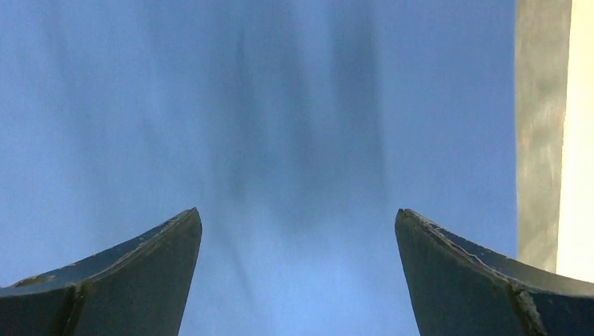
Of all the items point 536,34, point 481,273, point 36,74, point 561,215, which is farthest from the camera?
point 561,215

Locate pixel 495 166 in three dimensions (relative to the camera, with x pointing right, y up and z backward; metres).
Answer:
(0.113, 0.001, -0.195)

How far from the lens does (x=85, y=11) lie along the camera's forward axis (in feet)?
0.49

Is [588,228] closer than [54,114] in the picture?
No

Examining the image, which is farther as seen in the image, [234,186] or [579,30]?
[579,30]

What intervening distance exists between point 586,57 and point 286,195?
196 mm

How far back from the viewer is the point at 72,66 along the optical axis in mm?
153

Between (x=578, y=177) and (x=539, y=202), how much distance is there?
0.04 meters

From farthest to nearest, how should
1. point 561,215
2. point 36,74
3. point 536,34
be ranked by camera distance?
1. point 561,215
2. point 536,34
3. point 36,74

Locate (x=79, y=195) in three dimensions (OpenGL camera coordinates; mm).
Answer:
(-103, -13, -164)

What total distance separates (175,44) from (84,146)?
0.207ft

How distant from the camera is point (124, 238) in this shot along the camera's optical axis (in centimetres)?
17.1

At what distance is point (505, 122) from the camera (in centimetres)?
19.0

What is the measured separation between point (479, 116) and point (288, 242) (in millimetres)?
124

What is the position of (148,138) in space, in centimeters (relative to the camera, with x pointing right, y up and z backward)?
(-7.0, 1.4, -16.3)

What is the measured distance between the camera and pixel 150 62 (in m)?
0.16

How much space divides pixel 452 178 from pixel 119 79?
17.6 cm

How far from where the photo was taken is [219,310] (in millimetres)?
186

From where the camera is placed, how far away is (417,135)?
183 millimetres

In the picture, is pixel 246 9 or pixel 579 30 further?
pixel 579 30

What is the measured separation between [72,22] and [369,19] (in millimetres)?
133

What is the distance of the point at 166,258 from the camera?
0.11m

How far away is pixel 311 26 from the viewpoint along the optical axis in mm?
164
